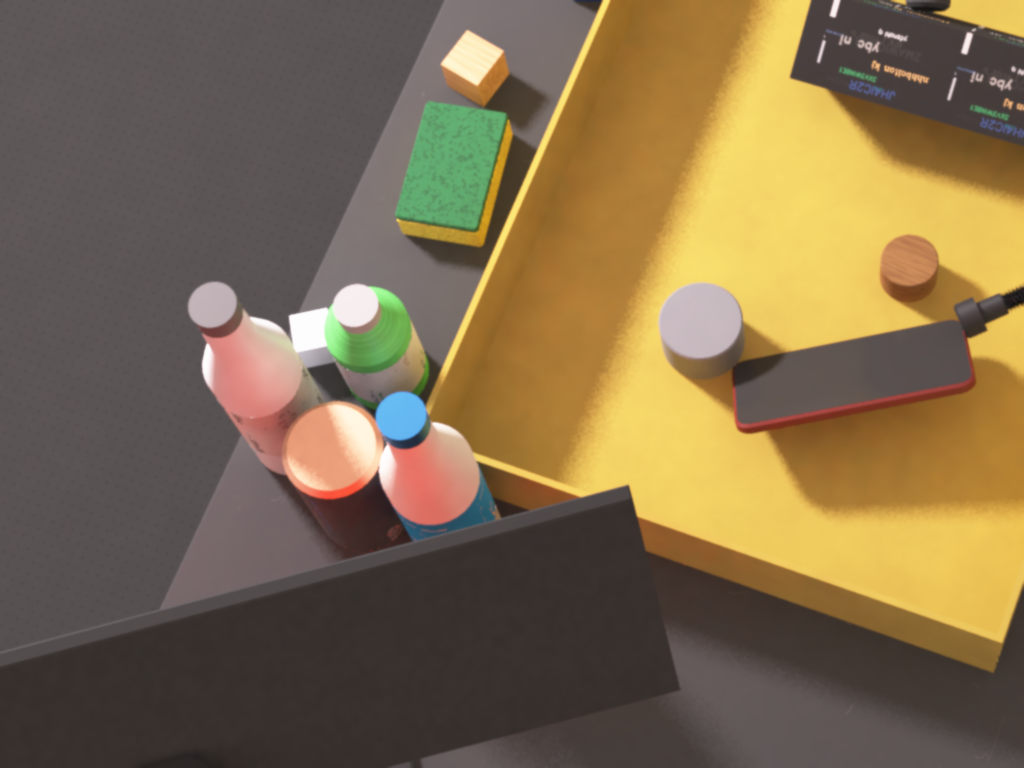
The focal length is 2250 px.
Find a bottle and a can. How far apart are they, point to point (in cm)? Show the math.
Bottle: at (375, 344), depth ≈ 149.1 cm
Can: at (342, 474), depth ≈ 143.2 cm
Offset in the image plane ≈ 8.5 cm
Depth offset = 149.1 − 143.2 = 5.9 cm
Distance = √(offset in the image plane² + depth offset²) = √(8.5² + 5.9²) = 10.3 cm
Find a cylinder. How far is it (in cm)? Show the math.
Position in the image: (909, 268)
Edges: (909, 235), (909, 301)
Span in the image = 301 − 235 = 66 px
Actual span ≈ 4.5 cm
Distance = focal length × actual span / span in the image = 2250 × 4.5 / 66 = 153.4 cm
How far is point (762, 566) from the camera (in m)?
1.439
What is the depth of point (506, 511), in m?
1.538
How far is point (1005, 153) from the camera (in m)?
1.584
